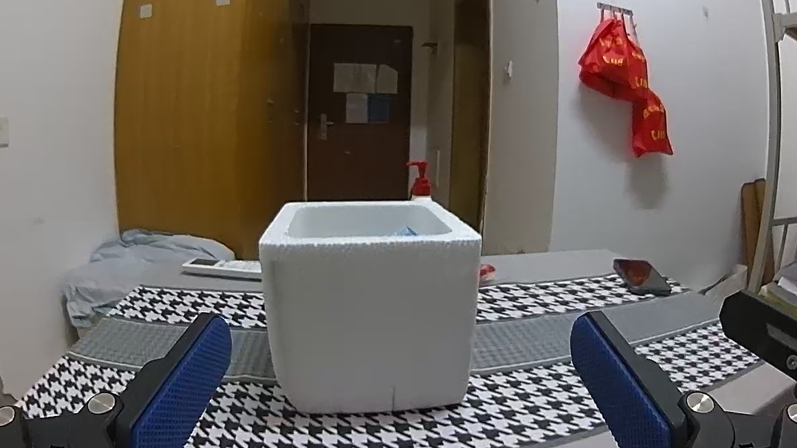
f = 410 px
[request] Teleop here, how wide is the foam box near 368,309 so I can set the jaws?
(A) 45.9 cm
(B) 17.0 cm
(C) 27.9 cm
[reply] B
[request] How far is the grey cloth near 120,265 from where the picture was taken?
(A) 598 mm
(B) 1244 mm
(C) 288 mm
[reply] B
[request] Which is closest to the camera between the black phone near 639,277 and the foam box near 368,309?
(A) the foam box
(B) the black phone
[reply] A
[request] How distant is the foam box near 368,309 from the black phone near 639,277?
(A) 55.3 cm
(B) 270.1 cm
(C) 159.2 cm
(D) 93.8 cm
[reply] A
